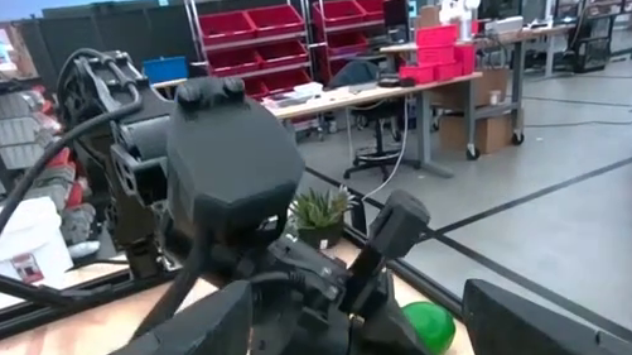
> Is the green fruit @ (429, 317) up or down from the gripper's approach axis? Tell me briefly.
It's down in the gripper's frame.
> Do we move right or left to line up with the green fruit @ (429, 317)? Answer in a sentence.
Compared with the jaws, the green fruit @ (429, 317) is off to the right.
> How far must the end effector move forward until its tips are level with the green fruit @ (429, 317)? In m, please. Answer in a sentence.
For the fingertips to be even with the green fruit @ (429, 317), the arm must advance 0.303 m.
